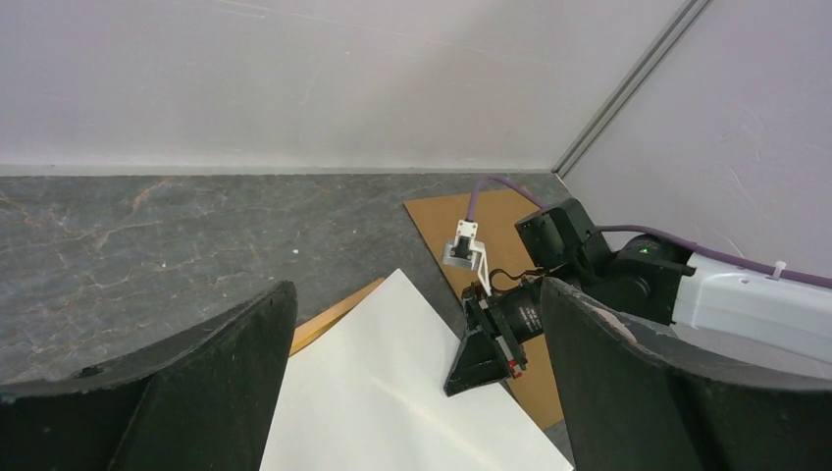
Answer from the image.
Quick one: lateral offset from the jaws to the sheet at (368,416)?
Options: 5.9 cm right | 5.9 cm left
5.9 cm left

Where along the depth axis is the sheet at (368,416), counting from the camera?
Options: 48.0 cm | 28.8 cm | 80.0 cm | 17.3 cm
48.0 cm

